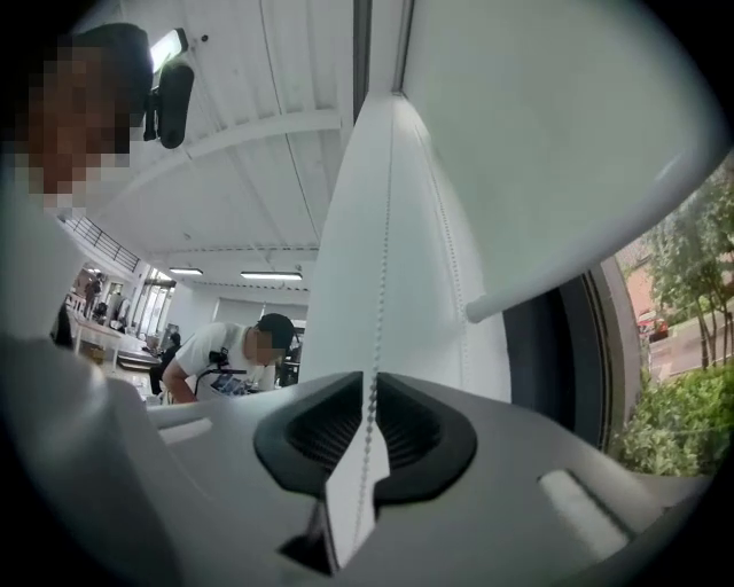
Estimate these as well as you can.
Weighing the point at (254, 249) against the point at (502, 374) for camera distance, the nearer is the point at (502, 374).
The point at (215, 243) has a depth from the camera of 271 cm.
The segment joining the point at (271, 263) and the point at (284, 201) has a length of 150 cm.
